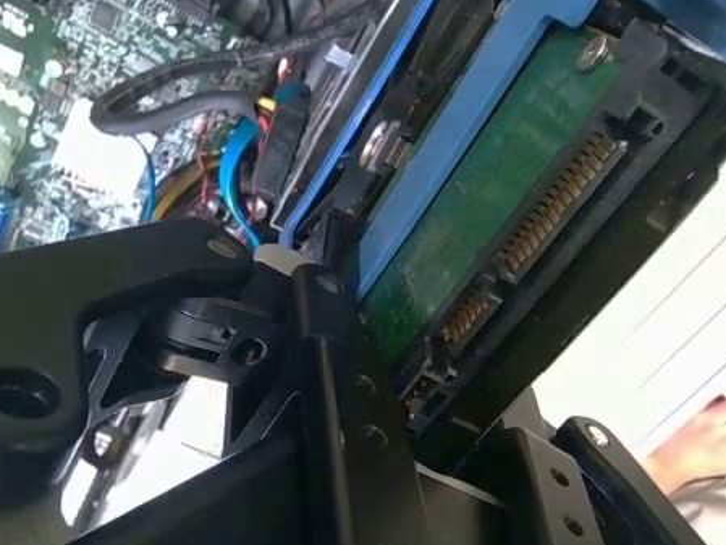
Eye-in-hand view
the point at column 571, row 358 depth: 44.3 cm
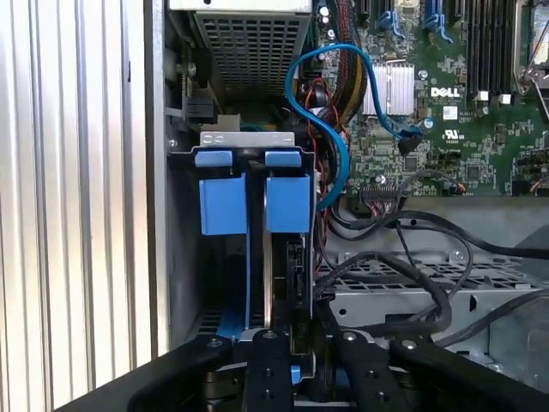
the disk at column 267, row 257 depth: 16.8 cm
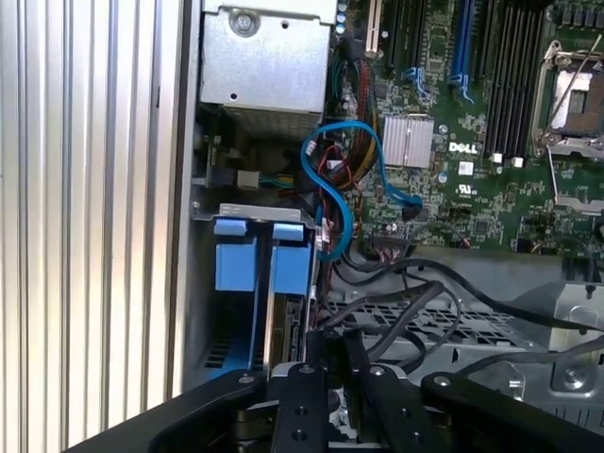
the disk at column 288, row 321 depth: 21.6 cm
